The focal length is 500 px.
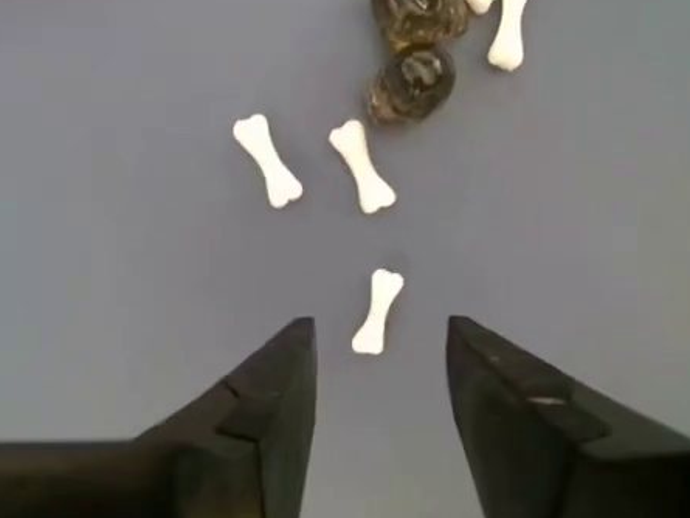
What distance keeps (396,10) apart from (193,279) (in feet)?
0.290

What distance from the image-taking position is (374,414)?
15.2 centimetres

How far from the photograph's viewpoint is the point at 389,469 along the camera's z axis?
0.156 meters

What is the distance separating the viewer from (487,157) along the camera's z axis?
0.138m

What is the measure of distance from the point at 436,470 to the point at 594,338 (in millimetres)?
62

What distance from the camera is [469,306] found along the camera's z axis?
0.481ft

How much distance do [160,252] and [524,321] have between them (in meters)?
0.106

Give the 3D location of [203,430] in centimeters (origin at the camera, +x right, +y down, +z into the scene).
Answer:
(-1.7, 2.0, 6.0)

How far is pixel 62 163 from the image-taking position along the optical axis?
135mm

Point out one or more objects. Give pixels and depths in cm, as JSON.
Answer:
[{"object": "white bone", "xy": [377, 310], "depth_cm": 14.5}]

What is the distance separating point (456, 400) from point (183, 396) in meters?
0.087

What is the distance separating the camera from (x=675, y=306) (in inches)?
5.84

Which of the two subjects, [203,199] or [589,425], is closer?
[589,425]

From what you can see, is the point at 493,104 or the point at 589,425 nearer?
the point at 589,425

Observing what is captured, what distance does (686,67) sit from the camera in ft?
0.444

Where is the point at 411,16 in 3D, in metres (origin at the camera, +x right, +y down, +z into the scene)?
(0.016, -0.058, 0.120)

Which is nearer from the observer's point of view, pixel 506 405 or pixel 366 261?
pixel 506 405

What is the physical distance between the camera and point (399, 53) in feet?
0.398
